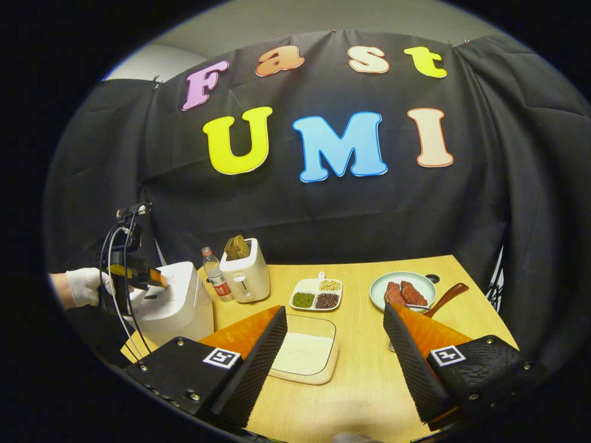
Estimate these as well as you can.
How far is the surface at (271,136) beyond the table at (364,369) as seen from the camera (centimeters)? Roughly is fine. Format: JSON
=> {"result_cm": 44}
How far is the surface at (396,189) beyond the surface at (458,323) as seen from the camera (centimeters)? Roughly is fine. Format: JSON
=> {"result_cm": 38}
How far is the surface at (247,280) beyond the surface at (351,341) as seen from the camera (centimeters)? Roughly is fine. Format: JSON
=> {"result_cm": 18}
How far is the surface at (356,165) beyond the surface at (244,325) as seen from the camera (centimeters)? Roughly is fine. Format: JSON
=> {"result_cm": 58}
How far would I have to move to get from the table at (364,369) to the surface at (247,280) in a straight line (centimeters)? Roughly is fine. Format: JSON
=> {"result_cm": 41}
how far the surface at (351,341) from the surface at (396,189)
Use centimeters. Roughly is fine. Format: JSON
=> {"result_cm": 61}
